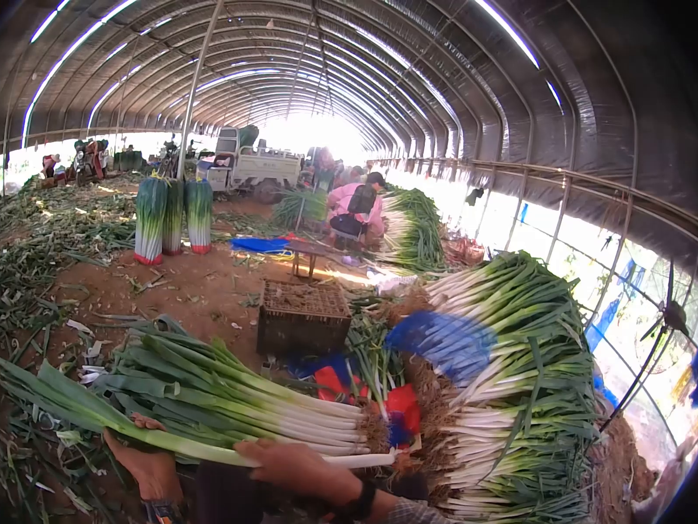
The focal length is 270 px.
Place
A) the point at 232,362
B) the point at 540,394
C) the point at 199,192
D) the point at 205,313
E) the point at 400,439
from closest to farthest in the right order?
the point at 232,362
the point at 540,394
the point at 400,439
the point at 205,313
the point at 199,192

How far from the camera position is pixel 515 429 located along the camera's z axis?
29.36 inches

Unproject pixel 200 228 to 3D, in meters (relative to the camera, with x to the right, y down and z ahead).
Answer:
(-1.246, -0.301, 2.006)

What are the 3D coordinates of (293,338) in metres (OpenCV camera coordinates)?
(-0.285, 0.391, 1.321)

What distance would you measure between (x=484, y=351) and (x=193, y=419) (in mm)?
1021

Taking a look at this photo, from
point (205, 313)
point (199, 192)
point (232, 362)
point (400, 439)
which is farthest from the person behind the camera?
point (199, 192)

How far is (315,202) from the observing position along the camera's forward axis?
10.030 ft

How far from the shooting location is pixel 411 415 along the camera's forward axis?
39.17 inches

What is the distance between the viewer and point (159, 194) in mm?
1478

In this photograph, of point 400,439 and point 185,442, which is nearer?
point 185,442

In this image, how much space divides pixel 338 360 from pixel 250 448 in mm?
1099

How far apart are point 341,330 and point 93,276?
66.90 inches

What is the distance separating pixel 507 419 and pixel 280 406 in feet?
2.825

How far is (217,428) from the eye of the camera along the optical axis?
0.485 meters

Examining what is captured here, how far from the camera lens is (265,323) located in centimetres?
125.9

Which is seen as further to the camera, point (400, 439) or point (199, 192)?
point (199, 192)

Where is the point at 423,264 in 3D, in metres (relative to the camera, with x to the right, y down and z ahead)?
(0.929, 0.019, 3.275)

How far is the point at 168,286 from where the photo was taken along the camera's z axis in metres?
1.517

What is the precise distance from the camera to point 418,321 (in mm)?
1228

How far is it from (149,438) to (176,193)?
2002 mm

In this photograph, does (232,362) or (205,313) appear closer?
(232,362)

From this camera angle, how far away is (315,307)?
1357 millimetres

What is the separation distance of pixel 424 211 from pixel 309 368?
275.3cm
